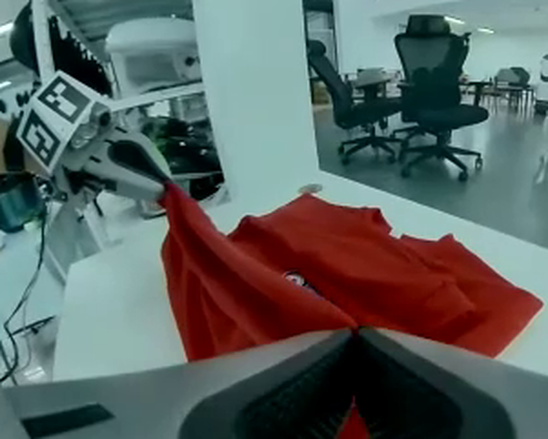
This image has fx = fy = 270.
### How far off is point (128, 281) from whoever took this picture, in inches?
17.4 inches

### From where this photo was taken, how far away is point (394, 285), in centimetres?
26.4 centimetres

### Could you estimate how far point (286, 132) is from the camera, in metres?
0.791 metres

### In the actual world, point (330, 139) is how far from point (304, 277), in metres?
2.902 metres

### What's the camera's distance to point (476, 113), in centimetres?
134.1 centimetres

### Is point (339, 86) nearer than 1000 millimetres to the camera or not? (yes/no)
no

